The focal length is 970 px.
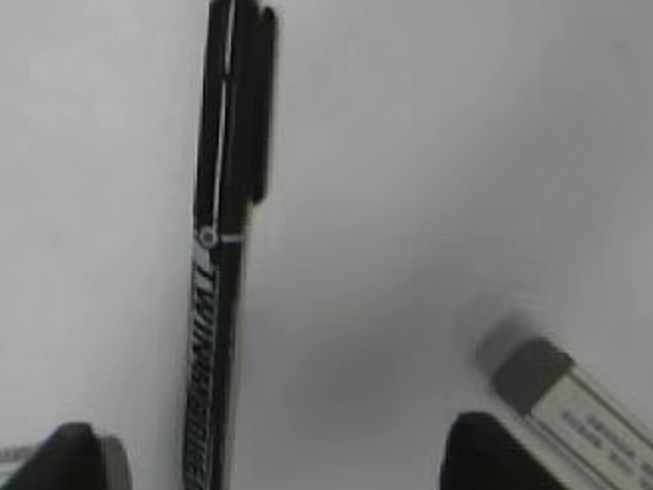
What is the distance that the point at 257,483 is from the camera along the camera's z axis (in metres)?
0.22

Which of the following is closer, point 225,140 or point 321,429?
point 225,140

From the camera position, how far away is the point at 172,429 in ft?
0.71

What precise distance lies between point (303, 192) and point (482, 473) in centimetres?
11.3

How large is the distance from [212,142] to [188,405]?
0.186 ft

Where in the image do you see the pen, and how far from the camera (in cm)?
(223, 289), 20.2 cm

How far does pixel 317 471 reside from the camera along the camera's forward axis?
0.717ft

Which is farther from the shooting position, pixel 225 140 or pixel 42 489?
pixel 225 140

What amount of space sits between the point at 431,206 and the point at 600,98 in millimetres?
41

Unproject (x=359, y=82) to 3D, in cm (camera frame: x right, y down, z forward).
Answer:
(0.7, -3.3, 20.4)

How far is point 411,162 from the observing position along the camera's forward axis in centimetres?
20.8

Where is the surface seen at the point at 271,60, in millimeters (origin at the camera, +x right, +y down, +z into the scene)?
(-11, -37, 198)

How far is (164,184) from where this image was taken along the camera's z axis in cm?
20.6

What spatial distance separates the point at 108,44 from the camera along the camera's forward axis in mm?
200

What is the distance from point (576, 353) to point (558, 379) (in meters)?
0.01

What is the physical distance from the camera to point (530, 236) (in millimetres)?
212

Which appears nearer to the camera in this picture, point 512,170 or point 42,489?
point 42,489

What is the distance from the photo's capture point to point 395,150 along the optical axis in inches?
8.15
